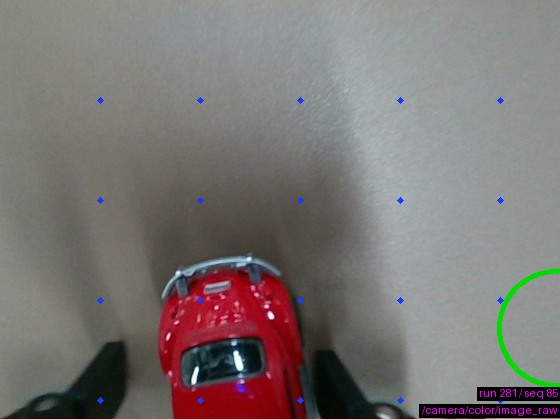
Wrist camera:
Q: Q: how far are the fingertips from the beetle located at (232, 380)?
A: 6.1 cm, roughly.
